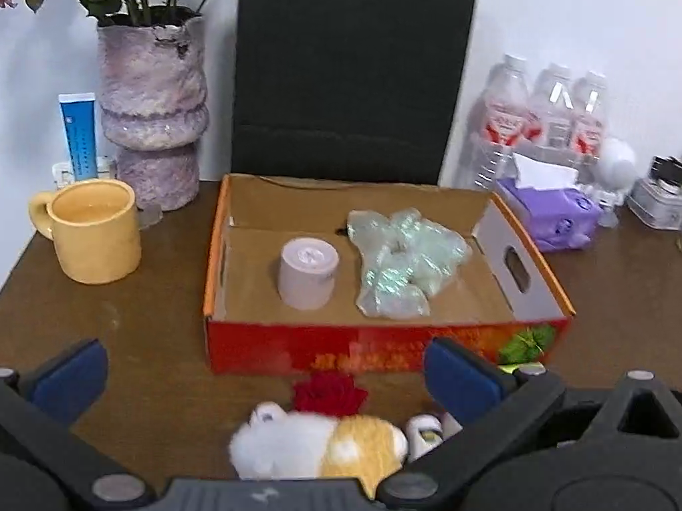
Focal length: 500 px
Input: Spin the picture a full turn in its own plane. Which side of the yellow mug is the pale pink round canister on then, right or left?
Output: right
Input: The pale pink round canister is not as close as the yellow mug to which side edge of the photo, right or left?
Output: left
